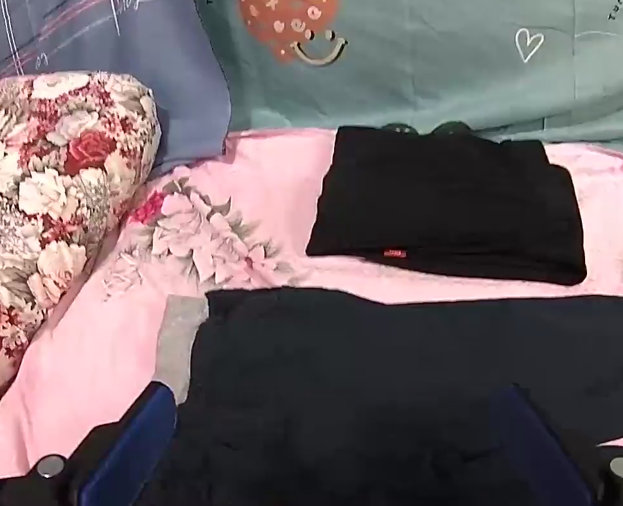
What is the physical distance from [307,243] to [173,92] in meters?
0.328

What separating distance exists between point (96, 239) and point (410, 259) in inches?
14.11

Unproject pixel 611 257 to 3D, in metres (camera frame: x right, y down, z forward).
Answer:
(0.329, 0.001, 0.343)

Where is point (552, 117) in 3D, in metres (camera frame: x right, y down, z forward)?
(0.345, -0.201, 0.471)

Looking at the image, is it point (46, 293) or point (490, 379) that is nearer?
point (490, 379)

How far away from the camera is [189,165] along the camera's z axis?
0.549 meters

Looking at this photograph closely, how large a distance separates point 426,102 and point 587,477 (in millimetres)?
544

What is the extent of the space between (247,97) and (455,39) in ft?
1.102

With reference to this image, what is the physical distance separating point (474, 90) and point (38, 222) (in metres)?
0.571

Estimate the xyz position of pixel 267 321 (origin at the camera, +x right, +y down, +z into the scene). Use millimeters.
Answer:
(-34, 53, 302)

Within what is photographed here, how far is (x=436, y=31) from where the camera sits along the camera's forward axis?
17.62 inches

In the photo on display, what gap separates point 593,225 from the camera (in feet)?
1.243

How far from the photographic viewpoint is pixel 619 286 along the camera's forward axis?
0.314m

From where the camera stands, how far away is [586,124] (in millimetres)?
465

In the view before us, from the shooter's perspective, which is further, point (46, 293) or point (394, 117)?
point (394, 117)

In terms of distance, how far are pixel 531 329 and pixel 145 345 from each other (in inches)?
13.25

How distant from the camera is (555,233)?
0.342 m

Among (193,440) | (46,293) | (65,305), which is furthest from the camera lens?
(65,305)

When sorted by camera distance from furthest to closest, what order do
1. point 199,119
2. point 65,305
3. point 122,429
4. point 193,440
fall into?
1. point 199,119
2. point 65,305
3. point 193,440
4. point 122,429

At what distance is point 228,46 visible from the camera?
54.9 cm

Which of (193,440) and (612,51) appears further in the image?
(612,51)

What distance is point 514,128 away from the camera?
495mm

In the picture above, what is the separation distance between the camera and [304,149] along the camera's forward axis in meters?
0.535
